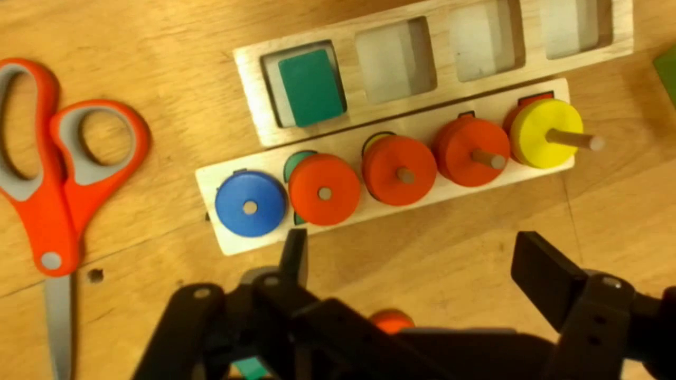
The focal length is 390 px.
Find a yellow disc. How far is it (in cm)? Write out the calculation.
Location: (536, 134)
Edge pixels: (535, 167), (556, 99)
Size in pixels = √((556 − 535)² + (167 − 99)²) = 71 px
True size ≈ 3.6 cm
Distance = focal length × true size / size in pixels = 390 × 3.6 / 71 = 19.8 cm
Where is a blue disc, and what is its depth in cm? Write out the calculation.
Location: (250, 225)
Edge pixels: (224, 181), (278, 225)
Size in pixels = √((278 − 224)² + (225 − 181)²) = 70 px
True size ≈ 3.8 cm
Distance = focal length × true size / size in pixels = 390 × 3.8 / 70 = 21.2 cm
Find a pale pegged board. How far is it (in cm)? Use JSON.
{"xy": [234, 244], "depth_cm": 22.5}
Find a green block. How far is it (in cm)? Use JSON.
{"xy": [311, 87], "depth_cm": 18.4}
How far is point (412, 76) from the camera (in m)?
0.219
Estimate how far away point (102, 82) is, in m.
0.209
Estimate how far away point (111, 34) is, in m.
0.204
